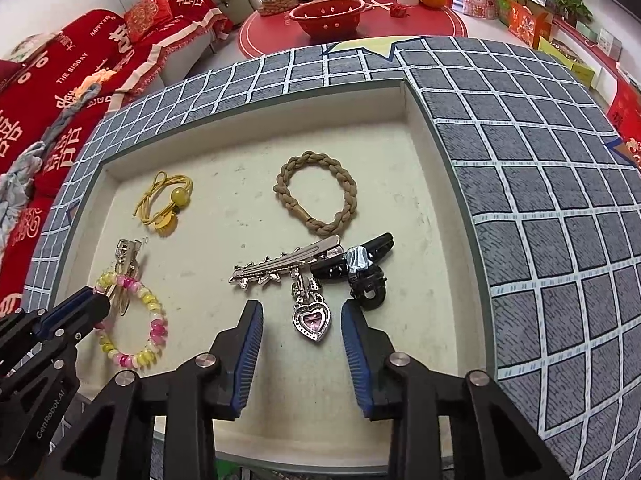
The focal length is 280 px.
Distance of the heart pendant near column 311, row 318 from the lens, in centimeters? 13.0 centimeters
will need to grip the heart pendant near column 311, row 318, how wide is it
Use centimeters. 1.8 centimeters
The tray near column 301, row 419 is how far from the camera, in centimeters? 11.3 centimeters
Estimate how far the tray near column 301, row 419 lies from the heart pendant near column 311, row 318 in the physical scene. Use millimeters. 52 millimeters
